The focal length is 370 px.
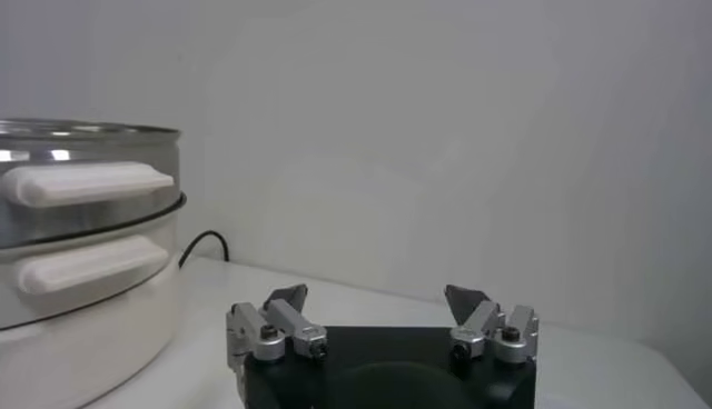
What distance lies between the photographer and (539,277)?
0.473 m

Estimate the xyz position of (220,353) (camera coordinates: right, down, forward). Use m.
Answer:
(-0.144, 0.153, 0.375)

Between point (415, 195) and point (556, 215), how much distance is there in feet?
0.586

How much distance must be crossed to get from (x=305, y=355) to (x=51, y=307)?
0.219 m

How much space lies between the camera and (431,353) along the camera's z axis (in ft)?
0.487

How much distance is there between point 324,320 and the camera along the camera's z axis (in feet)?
1.492

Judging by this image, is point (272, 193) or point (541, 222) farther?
point (272, 193)

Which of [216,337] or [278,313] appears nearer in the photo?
[278,313]

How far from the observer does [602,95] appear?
0.414 m

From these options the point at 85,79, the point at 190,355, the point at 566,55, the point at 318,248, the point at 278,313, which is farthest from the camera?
the point at 85,79

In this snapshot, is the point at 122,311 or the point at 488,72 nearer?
the point at 122,311

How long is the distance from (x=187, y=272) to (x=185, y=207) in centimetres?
12.6

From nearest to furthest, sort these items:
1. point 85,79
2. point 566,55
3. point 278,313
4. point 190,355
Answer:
1. point 278,313
2. point 190,355
3. point 566,55
4. point 85,79

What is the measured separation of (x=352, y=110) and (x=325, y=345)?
406 millimetres

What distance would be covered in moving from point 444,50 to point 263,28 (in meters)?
0.265

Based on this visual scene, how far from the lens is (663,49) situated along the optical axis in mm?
390

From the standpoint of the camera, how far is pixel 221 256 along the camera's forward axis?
2.043 feet

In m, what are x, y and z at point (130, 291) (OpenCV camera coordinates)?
(-0.196, 0.073, 0.308)

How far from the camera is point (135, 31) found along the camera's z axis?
1.963 feet

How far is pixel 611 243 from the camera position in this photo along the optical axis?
441mm

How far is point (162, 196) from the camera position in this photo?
0.330 metres

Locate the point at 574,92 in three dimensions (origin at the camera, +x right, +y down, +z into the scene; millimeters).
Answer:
(251, -132, 422)

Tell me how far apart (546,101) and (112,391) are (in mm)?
536
